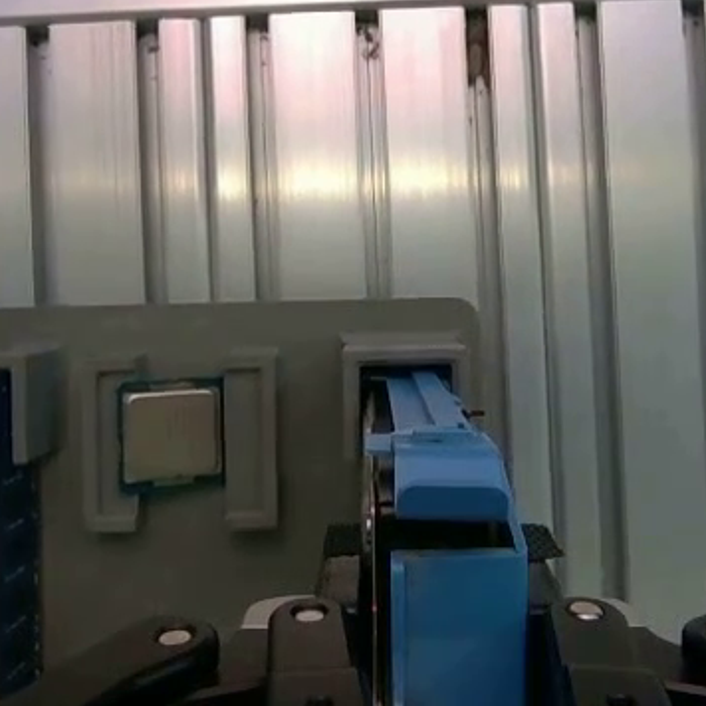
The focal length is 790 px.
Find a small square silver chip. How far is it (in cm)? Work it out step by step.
Position in the image: (173, 435)
Opposite edges: (121, 433), (221, 433)
Span in the image = 221 - 121 = 100 px
Actual span: about 3.2 cm
Depth = focal length * actual span / span in the image = 790 * 3.2 / 100 = 25.3 cm
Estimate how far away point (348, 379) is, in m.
0.248
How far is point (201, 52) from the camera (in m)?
0.287
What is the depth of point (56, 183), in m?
0.284
